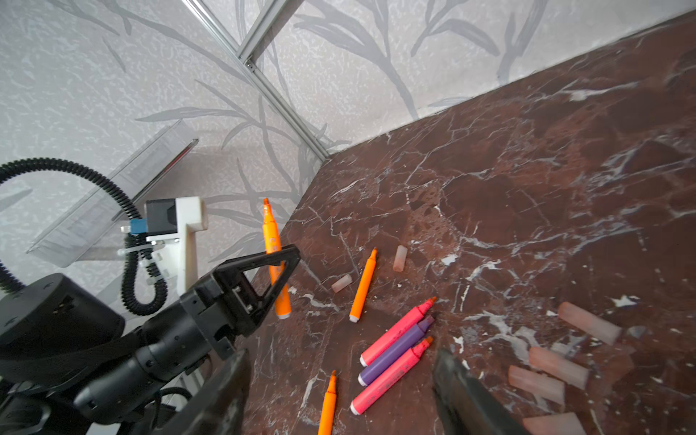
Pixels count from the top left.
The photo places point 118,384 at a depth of 19.9 cm.
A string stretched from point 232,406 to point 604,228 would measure 34.5 cm.
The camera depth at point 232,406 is 8.1 cm.
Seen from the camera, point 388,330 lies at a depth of 31.8 cm.
